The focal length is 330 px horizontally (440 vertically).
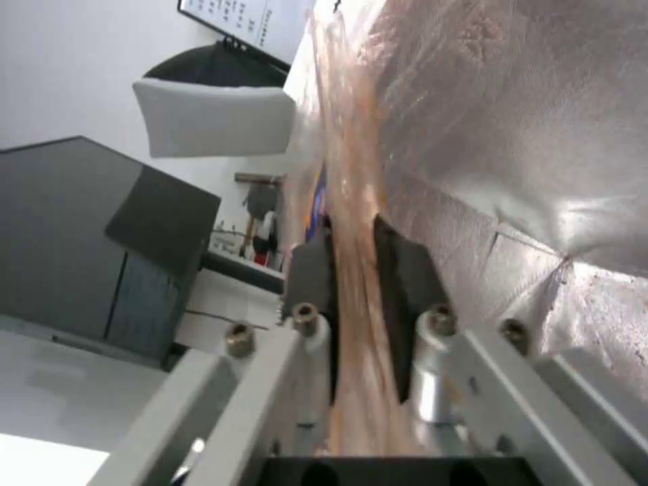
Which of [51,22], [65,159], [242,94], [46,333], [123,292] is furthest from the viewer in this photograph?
[51,22]

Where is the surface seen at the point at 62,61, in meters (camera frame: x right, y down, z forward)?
(-1.806, -0.943, 2.248)

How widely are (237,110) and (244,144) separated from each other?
0.917ft

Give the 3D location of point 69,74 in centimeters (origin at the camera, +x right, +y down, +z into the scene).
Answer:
(-177.7, -88.5, 227.6)

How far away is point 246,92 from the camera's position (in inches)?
53.19

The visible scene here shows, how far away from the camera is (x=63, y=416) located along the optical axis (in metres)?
0.660

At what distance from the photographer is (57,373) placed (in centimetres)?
71.8

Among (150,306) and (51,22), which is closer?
(150,306)

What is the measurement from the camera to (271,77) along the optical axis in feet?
4.998

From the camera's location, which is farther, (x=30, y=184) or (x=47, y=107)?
(x=47, y=107)

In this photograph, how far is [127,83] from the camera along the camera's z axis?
92.83 inches

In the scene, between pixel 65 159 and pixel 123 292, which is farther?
pixel 65 159

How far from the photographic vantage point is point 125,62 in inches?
91.43

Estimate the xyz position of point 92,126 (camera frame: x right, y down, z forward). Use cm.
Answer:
(-169.4, -64.2, 238.4)

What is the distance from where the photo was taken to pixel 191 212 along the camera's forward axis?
3.966 ft

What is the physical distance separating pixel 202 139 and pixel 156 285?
2.841 ft

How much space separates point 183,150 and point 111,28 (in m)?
1.276

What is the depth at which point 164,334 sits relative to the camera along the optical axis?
725 mm

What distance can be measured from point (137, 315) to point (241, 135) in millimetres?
1000

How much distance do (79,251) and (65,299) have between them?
15.4cm

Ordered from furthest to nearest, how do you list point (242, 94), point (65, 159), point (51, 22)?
point (51, 22)
point (242, 94)
point (65, 159)

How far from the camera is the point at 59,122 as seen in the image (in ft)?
7.657

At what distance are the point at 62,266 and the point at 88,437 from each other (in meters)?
0.277
